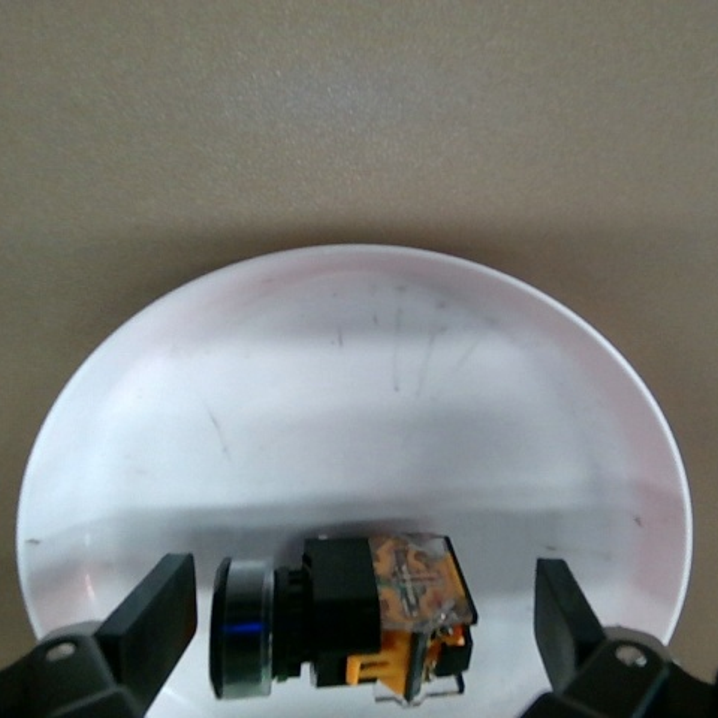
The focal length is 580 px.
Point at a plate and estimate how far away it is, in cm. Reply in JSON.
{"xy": [350, 389], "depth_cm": 16.3}
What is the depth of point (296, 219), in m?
0.15
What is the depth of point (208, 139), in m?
0.14
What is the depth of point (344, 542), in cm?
16.8
